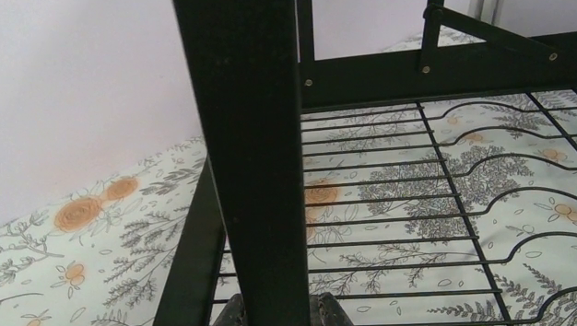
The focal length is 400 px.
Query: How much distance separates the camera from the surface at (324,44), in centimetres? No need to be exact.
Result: Estimated at 45 cm.
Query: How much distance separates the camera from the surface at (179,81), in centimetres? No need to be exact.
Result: Estimated at 36 cm.
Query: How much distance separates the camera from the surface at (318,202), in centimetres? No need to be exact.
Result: Estimated at 30 cm.
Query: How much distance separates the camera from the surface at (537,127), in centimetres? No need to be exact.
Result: Estimated at 34 cm.
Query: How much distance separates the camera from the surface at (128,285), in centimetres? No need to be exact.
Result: Estimated at 26 cm.
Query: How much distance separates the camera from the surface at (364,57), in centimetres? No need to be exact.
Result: Estimated at 33 cm.
